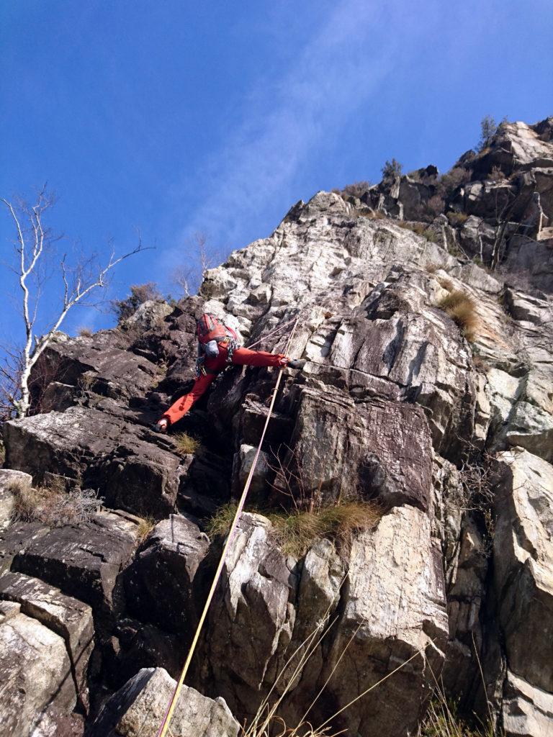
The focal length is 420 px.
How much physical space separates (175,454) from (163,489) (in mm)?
886

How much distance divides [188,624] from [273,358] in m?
4.24

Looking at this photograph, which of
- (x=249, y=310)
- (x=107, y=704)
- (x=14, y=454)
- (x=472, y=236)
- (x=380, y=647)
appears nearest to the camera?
(x=107, y=704)

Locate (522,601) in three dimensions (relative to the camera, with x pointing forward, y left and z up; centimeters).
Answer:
(512, -298, -282)

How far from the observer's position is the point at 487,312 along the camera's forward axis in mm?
11594

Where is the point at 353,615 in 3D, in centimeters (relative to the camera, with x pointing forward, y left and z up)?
(449, -81, -262)

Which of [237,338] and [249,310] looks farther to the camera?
[249,310]

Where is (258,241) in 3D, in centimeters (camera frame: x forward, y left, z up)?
(1625, 68, 488)

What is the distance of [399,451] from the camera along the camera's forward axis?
6.02 meters

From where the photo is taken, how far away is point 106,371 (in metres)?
9.59

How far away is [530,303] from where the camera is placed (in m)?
12.4

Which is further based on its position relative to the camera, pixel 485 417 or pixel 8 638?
pixel 485 417

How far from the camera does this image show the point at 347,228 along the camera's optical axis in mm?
15961

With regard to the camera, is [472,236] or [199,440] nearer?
[199,440]

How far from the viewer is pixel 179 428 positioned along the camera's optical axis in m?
8.16

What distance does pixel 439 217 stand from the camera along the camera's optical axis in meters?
19.7

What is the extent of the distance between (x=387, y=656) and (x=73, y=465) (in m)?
5.38

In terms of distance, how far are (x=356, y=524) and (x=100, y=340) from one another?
28.6ft

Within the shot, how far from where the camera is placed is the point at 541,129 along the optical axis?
1045 inches

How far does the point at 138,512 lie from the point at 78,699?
2351mm

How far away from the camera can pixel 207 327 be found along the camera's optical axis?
8.98m

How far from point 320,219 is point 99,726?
1658 centimetres

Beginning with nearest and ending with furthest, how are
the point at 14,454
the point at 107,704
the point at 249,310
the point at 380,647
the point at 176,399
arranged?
the point at 107,704 → the point at 380,647 → the point at 14,454 → the point at 176,399 → the point at 249,310
